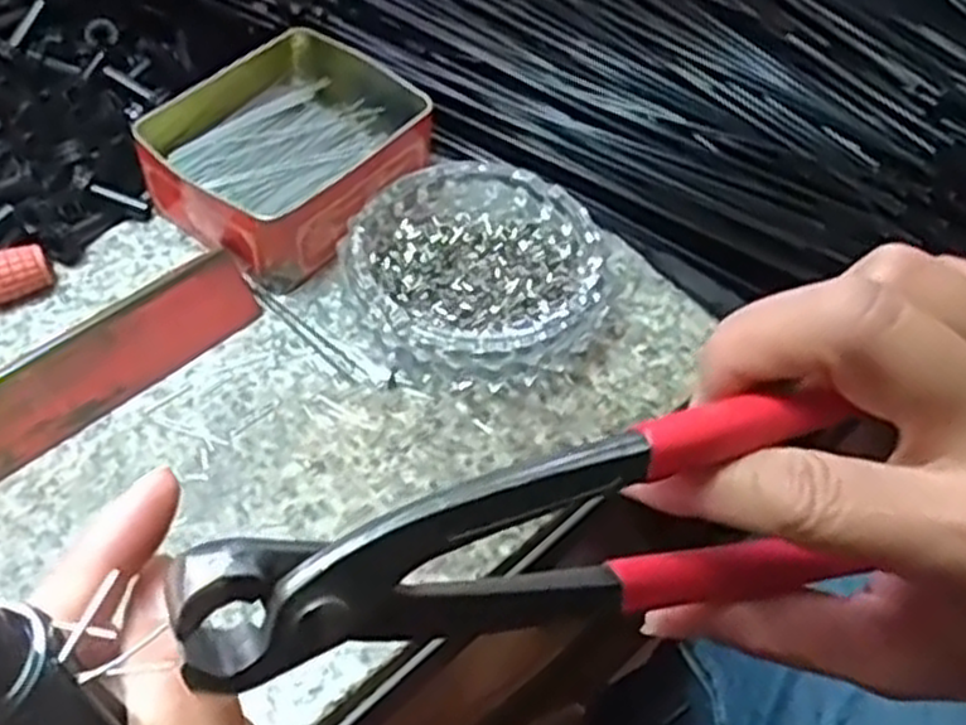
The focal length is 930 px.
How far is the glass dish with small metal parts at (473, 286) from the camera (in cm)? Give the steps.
Opposite edges: (337, 262), (608, 262)
Physical size ~ 12.8 cm
Size in pixels = 608 - 337 = 271 px
Depth = focal length * physical size / size in pixels = 930 * 12.8 / 271 = 43.9 cm
